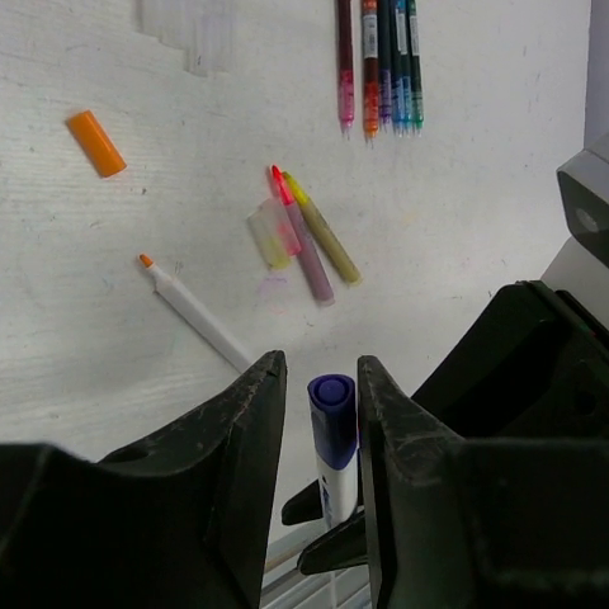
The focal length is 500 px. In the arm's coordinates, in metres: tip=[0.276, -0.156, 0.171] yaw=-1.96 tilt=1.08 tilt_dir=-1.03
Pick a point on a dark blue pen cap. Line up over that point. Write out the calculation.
Dark blue pen cap: pixel (331, 393)
Spot straight below the gripper: (101, 321)
Offset right in the picture ≈ -0.011 m (measured in the arm's xy plane; from this camera angle, the point appears right of the landing spot)
Offset up in the picture ≈ -0.004 m
Picture right, in the arm's axes = (cos(yaw), sin(yaw)) = (cos(-1.96), sin(-1.96)) = (-0.379, -0.925)
Picture up, in the arm's axes = (-sin(yaw), cos(yaw)) = (0.925, -0.379)
Move = offset right × picture right + offset up × picture up = -0.011 × (-0.379, -0.925) + (-0.004) × (0.925, -0.379) = (0.000, 0.012) m
Target = tip + move = (0.276, -0.156) + (0.000, 0.012) = (0.276, -0.144) m
Length of the move = √(0.000² + 0.012²) = 0.012 m
Already lined up (within 0.02 m)? 0.012 < 0.02, so yes
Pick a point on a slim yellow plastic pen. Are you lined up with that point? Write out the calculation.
Slim yellow plastic pen: pixel (324, 235)
Spot straight below the gripper: (101, 321)
Offset right in the picture ≈ 0.151 m
Offset up in the picture ≈ 0.049 m
Picture right, in the arm's axes = (cos(yaw), sin(yaw)) = (cos(-1.96), sin(-1.96)) = (-0.379, -0.925)
Picture up, in the arm's axes = (-sin(yaw), cos(yaw)) = (0.925, -0.379)
Move = offset right × picture right + offset up × picture up = 0.151 × (-0.379, -0.925) + 0.049 × (0.925, -0.379) = (-0.012, -0.158) m
Target = tip + move = (0.276, -0.156) + (-0.012, -0.158) = (0.264, -0.314) m
Length of the move = √((-0.012)² + (-0.158)²) = 0.158 m
Lined up (within 0.02 m)? 0.158 ≥ 0.02, so no
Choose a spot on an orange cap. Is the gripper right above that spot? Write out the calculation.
Orange cap: pixel (84, 126)
Spot straight below the gripper: (101, 321)
Offset right in the picture ≈ -0.008 m
Offset up in the picture ≈ 0.095 m
Picture right, in the arm's axes = (cos(yaw), sin(yaw)) = (cos(-1.96), sin(-1.96)) = (-0.379, -0.925)
Picture up, in the arm's axes = (-sin(yaw), cos(yaw)) = (0.925, -0.379)
Move = offset right × picture right + offset up × picture up = -0.008 × (-0.379, -0.925) + 0.095 × (0.925, -0.379) = (0.091, -0.029) m
Target = tip + move = (0.276, -0.156) + (0.091, -0.029) = (0.367, -0.185) m
Length of the move = √(0.091² + (-0.029)²) = 0.096 m
Lined up (within 0.02 m)? 0.096 ≥ 0.02, so no
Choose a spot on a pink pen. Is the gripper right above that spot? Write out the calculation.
Pink pen: pixel (310, 259)
Spot straight below the gripper: (101, 321)
Offset right in the picture ≈ 0.138 m
Offset up in the picture ≈ 0.032 m
Picture right, in the arm's axes = (cos(yaw), sin(yaw)) = (cos(-1.96), sin(-1.96)) = (-0.379, -0.925)
Picture up, in the arm's axes = (-sin(yaw), cos(yaw)) = (0.925, -0.379)
Move = offset right × picture right + offset up × picture up = 0.138 × (-0.379, -0.925) + 0.032 × (0.925, -0.379) = (-0.023, -0.140) m
Target = tip + move = (0.276, -0.156) + (-0.023, -0.140) = (0.253, -0.296) m
Length of the move = √((-0.023)² + (-0.140)²) = 0.142 m
Lined up (within 0.02 m)? 0.142 ≥ 0.02, so no
